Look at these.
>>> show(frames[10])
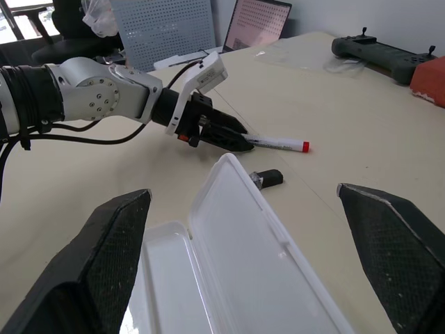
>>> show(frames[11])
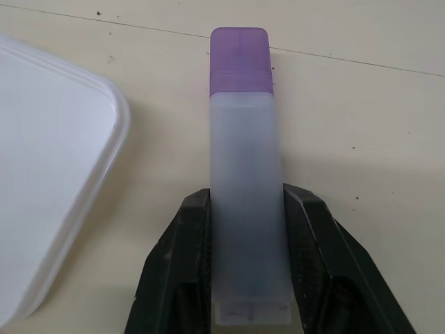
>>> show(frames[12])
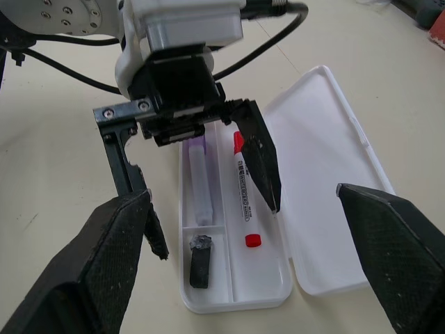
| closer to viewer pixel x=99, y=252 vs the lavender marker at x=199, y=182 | Pixel x=99, y=252. |
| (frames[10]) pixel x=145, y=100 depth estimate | 14.1 inches. |
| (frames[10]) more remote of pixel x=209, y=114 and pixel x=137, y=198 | Pixel x=209, y=114. |
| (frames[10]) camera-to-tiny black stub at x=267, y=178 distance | 13.4 inches. |
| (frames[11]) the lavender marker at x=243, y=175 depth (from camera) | 3.5 inches. |
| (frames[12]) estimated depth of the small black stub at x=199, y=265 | 8.5 inches. |
